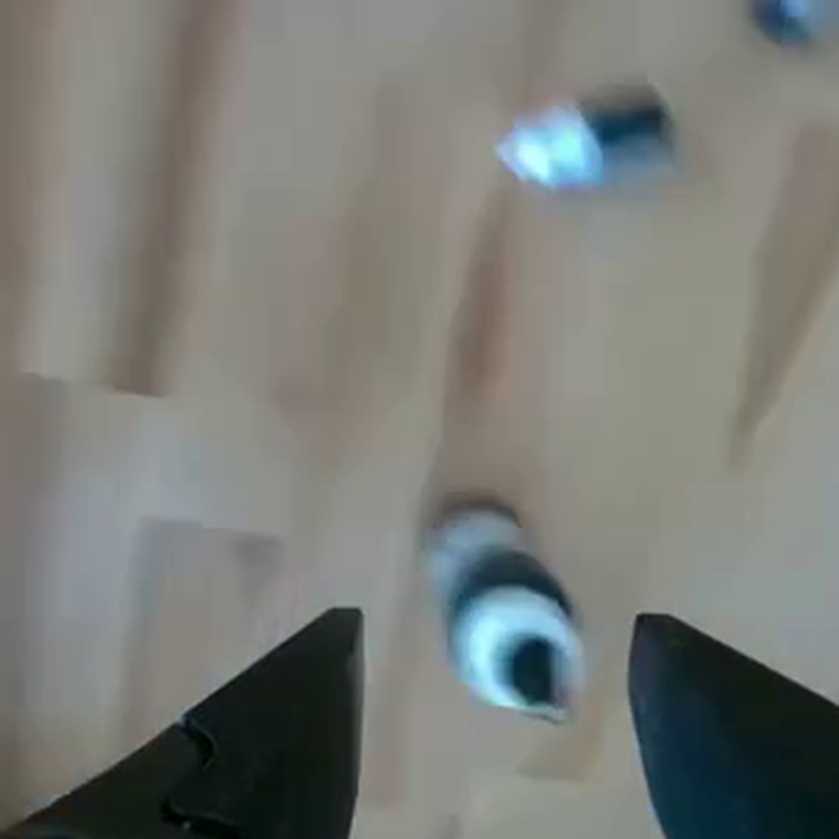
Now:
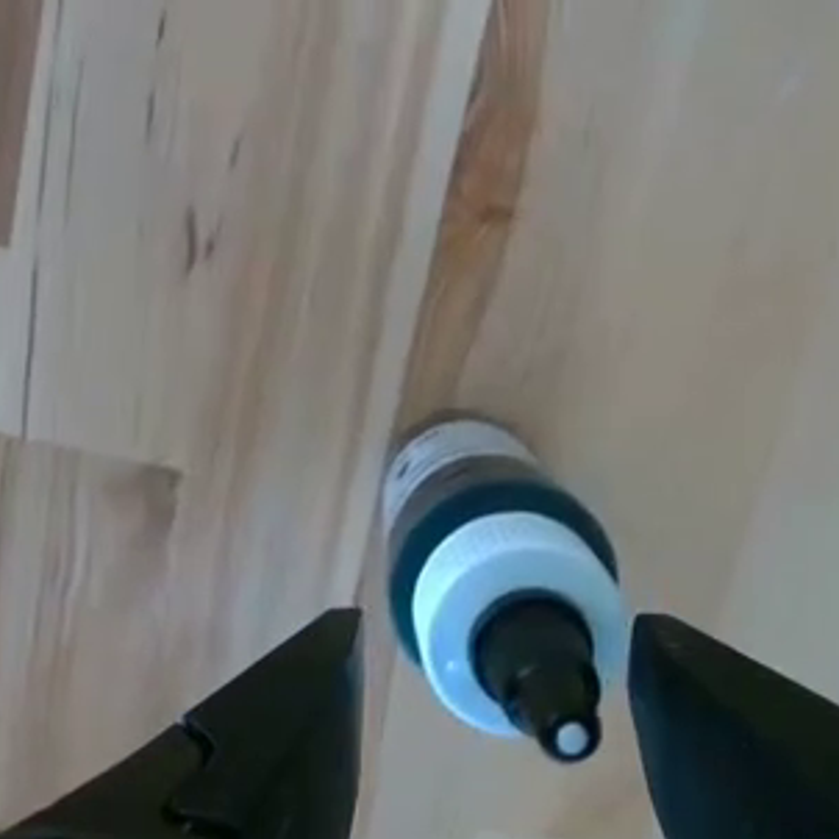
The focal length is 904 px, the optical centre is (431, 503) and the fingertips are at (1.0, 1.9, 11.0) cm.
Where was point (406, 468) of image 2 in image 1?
[444, 545]
